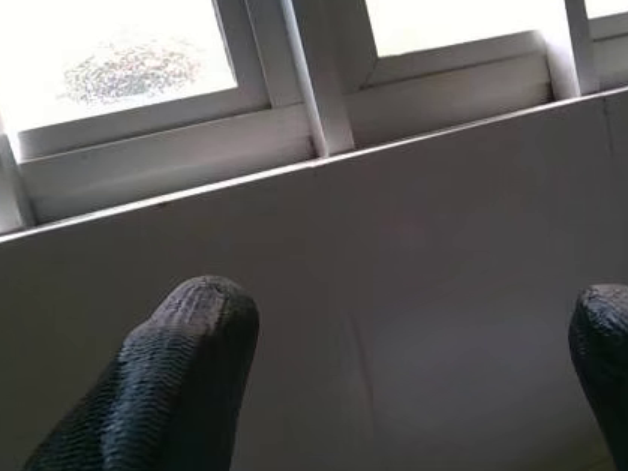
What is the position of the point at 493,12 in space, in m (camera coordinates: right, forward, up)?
(0.135, 0.450, 0.168)

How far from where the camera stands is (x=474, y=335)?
1.171ft

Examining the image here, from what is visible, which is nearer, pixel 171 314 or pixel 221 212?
pixel 171 314

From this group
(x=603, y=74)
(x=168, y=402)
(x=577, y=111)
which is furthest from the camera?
(x=603, y=74)

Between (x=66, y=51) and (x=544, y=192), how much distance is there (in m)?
0.303

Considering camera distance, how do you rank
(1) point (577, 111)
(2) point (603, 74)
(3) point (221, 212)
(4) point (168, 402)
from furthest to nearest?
(2) point (603, 74) → (1) point (577, 111) → (3) point (221, 212) → (4) point (168, 402)

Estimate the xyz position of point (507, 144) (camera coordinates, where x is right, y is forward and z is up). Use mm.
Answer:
(113, 350, 53)

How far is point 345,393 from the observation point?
340mm

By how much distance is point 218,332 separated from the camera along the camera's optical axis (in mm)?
82

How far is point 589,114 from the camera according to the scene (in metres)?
0.362

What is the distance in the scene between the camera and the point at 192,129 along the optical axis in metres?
0.396

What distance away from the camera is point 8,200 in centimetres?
34.6

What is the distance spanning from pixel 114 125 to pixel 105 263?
121 mm

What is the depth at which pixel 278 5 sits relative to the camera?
1.303 feet

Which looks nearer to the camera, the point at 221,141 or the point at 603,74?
the point at 221,141

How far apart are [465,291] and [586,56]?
0.207 meters

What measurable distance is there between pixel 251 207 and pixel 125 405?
254 mm

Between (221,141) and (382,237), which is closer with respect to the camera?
(382,237)

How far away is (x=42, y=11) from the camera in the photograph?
0.384m

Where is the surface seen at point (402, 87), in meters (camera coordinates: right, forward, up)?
(0.061, 0.421, 0.102)

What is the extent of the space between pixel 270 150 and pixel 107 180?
101 mm

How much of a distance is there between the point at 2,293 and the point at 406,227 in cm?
20.0

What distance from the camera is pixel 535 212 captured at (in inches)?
14.13
